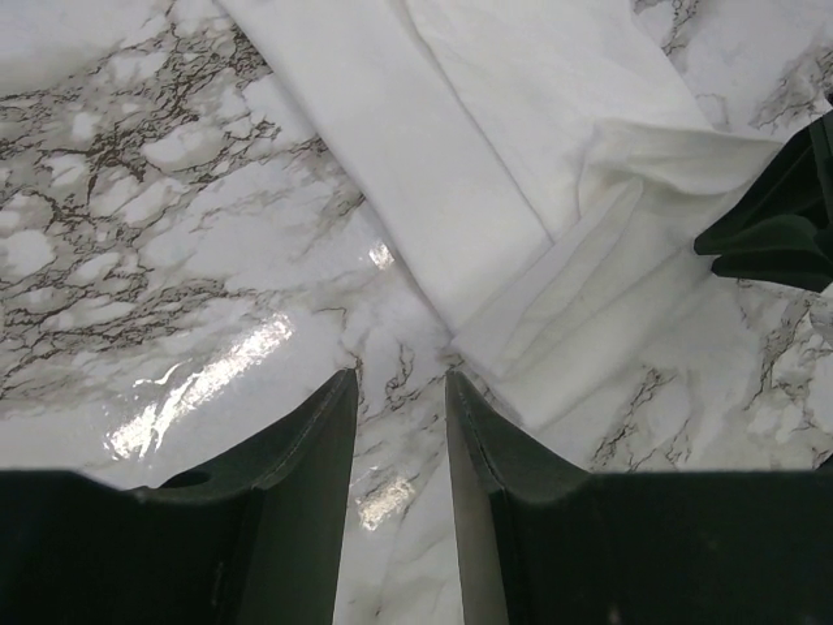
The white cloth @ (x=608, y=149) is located 21.6 cm from the end effector's fingertips.
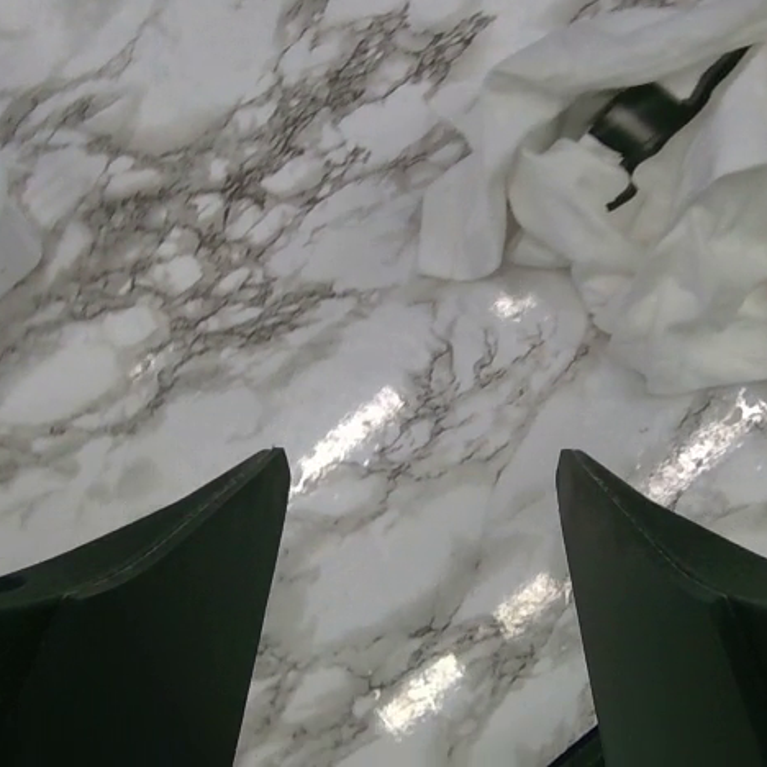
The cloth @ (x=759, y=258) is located 26.5 cm from the end effector's fingertips.
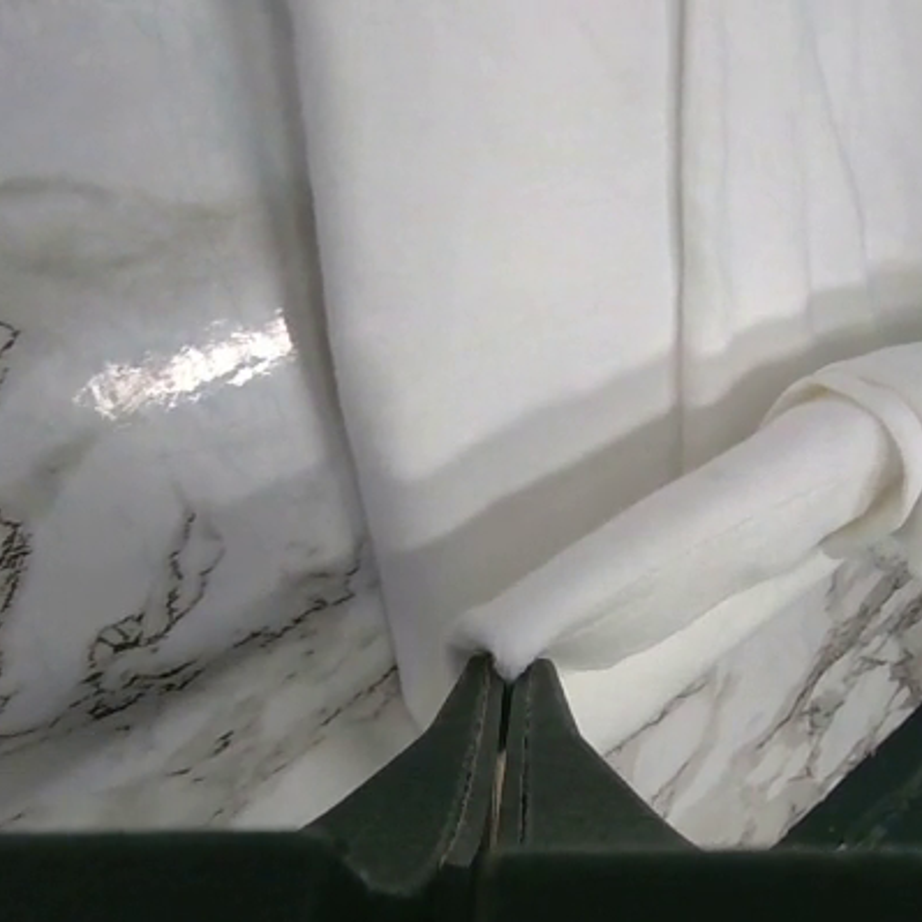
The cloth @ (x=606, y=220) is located 8.6 cm from the end effector's fingertips.
